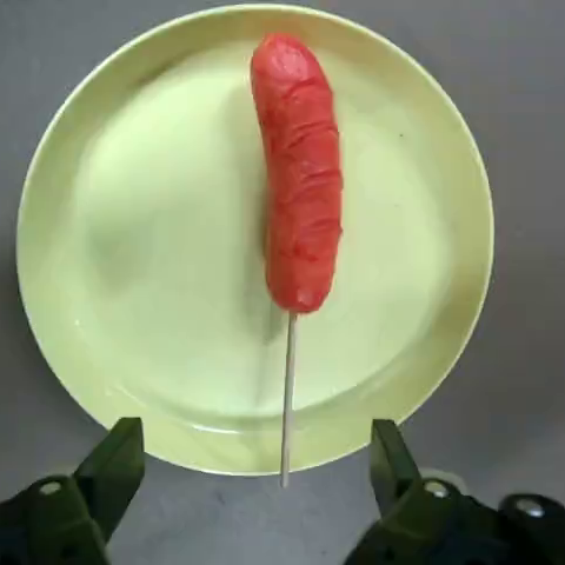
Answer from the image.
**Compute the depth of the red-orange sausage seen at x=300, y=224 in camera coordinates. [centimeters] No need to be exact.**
16cm

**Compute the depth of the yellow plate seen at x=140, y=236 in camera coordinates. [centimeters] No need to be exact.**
18cm

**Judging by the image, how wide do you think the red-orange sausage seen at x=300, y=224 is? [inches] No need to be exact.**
1in

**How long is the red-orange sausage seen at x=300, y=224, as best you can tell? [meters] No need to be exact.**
0.10m

